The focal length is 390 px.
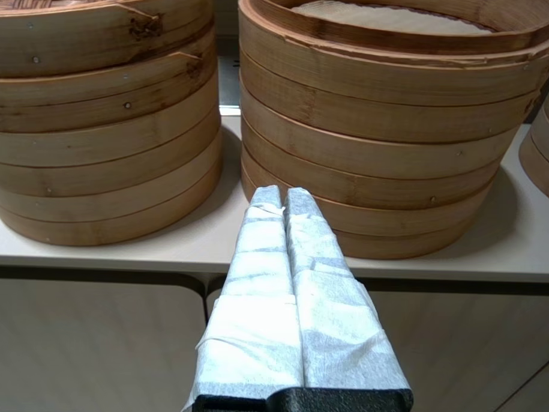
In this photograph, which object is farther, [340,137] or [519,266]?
[519,266]

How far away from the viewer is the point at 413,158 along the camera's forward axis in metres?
0.296

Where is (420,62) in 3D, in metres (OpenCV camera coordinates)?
(0.091, -0.091, 0.255)

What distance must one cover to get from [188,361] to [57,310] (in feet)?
0.533

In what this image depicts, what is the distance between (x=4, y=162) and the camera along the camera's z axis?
29.1 centimetres

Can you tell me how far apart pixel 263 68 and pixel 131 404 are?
0.523m

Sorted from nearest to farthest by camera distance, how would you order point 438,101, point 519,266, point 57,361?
point 438,101 < point 519,266 < point 57,361

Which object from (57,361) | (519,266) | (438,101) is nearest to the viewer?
(438,101)

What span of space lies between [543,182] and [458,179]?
0.188m

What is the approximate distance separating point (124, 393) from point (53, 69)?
46.3cm

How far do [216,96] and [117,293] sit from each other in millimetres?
219

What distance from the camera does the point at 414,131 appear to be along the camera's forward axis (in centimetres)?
28.2

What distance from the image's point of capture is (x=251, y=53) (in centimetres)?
29.4

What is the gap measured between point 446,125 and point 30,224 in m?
0.358

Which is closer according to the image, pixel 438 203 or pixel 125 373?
pixel 438 203

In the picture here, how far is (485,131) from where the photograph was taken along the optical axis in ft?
0.966

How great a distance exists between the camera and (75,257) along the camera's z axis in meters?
0.353

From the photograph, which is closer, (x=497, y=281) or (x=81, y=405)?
(x=497, y=281)

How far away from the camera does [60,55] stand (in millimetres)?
246

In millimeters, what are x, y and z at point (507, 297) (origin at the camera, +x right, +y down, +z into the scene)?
(219, 87, 380)

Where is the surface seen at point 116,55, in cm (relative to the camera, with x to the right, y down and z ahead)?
(-10.8, -10.3, 26.2)

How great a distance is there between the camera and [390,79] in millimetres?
260

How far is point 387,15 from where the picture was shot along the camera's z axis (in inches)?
15.55
